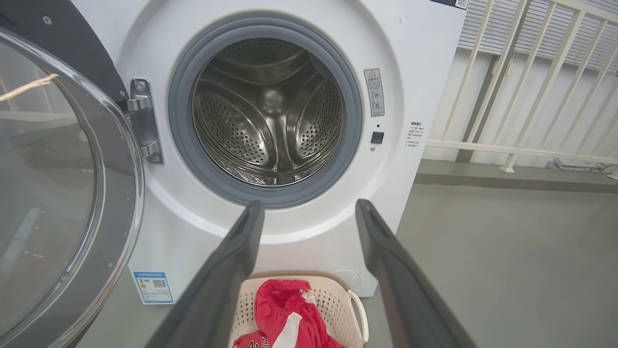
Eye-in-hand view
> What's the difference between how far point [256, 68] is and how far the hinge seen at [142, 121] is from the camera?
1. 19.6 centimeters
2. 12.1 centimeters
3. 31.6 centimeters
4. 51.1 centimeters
3
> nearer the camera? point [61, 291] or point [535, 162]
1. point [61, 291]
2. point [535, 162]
1
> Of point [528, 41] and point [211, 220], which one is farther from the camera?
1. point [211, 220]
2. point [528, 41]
2
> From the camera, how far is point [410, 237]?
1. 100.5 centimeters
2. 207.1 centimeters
1
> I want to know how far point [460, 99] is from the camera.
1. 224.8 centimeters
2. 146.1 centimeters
2
